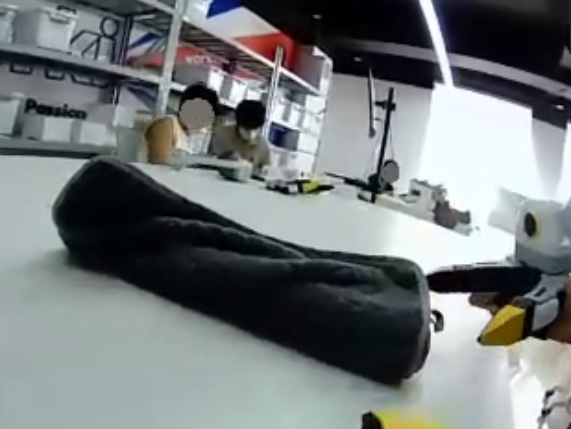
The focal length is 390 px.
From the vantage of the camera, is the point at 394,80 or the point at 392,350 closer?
the point at 392,350

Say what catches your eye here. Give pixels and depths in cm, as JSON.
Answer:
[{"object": "dark grey towel", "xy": [237, 263], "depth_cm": 30.7}]

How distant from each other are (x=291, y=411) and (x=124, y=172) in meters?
0.236

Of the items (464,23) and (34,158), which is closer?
(34,158)

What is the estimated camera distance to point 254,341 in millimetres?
280

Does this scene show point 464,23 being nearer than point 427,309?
No

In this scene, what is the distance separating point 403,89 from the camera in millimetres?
6260

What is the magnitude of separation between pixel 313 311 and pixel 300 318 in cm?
1.1

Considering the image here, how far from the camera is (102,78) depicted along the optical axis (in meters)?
2.764

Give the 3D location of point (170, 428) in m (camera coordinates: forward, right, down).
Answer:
(0.163, -0.050, 0.104)

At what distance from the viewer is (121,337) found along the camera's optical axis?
22.7 centimetres

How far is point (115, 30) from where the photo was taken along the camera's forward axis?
2733 millimetres

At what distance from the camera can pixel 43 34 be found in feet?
5.434

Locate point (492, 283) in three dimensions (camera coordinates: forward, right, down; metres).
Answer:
(0.359, 0.219, 0.064)

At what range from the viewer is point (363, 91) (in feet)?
19.659

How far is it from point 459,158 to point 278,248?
6.345 meters

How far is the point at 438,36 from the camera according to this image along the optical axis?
13.309 ft

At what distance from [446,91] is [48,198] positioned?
259.65 inches
